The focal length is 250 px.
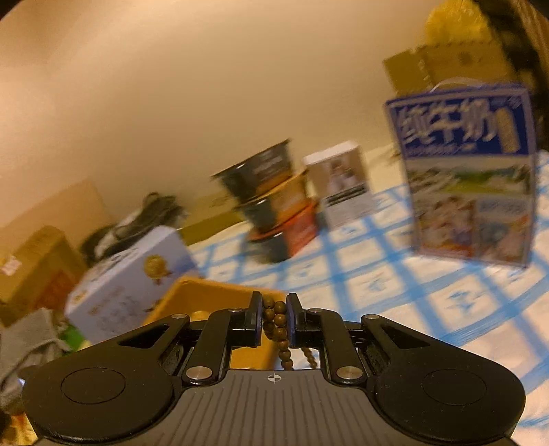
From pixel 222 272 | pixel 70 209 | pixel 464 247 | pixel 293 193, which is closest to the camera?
pixel 464 247

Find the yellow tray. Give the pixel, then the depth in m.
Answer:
[206,294], 0.457 m

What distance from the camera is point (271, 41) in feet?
2.977

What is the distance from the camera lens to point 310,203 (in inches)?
25.30

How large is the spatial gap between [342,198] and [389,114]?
29.7cm

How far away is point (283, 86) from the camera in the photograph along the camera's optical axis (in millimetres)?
1013

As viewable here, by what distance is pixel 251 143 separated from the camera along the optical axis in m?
1.140

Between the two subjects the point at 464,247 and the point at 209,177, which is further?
the point at 209,177

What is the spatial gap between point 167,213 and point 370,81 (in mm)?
1116

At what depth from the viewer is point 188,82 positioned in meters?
0.999

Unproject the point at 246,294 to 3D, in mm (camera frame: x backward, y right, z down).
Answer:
(-432, -47, 99)

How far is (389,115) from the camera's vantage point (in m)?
0.326

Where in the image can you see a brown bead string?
(278, 317)

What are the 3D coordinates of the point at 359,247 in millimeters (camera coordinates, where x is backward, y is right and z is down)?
(-532, 185, 22)

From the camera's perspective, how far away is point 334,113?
1.059m

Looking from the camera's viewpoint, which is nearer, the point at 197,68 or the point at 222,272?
the point at 222,272

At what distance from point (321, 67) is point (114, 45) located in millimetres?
1098

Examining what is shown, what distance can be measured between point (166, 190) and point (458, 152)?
4.198 feet

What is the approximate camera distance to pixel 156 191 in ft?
4.095
